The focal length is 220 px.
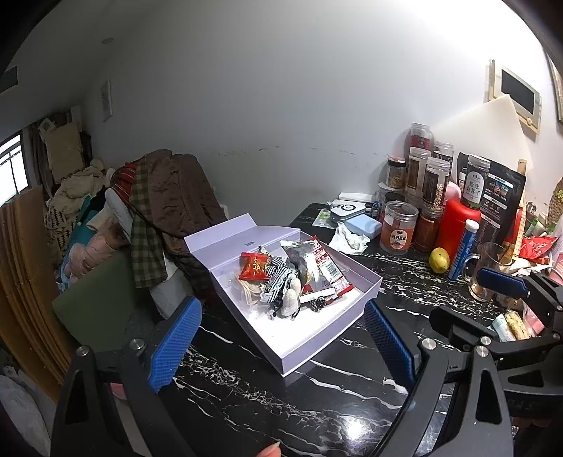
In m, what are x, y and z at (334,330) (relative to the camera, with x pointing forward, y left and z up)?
(0.297, -0.080, -0.140)

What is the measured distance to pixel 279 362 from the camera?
0.246 metres

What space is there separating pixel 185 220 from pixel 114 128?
55.49 inches

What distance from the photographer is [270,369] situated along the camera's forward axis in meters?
0.273

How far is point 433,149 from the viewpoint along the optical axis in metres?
0.457

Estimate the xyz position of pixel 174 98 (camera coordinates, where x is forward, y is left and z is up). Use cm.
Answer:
(83.3, 54.4, 71.2)

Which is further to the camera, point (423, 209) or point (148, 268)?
point (148, 268)

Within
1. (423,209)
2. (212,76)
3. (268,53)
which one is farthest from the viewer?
(212,76)

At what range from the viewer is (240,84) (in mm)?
668

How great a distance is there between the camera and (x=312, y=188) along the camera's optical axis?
76.7 centimetres

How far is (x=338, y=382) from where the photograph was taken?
246 mm

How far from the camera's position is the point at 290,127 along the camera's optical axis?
0.683 metres

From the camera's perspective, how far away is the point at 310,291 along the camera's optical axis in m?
0.350

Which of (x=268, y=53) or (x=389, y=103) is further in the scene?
(x=268, y=53)

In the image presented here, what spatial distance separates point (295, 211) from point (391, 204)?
431mm

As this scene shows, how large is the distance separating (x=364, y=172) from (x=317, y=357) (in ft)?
1.887

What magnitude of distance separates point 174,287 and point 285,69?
894mm

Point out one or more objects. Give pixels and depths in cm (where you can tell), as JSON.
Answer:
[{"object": "red bottle", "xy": [457, 225], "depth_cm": 35.8}, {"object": "crumpled tissue", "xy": [350, 239], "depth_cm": 53.5}, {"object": "glass mug", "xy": [486, 256]}, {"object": "open pale box", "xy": [316, 346], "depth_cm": 28.3}, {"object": "blue tube", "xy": [461, 250], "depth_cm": 33.6}, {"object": "black-and-white checked cloth", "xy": [277, 274], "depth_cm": 36.3}]
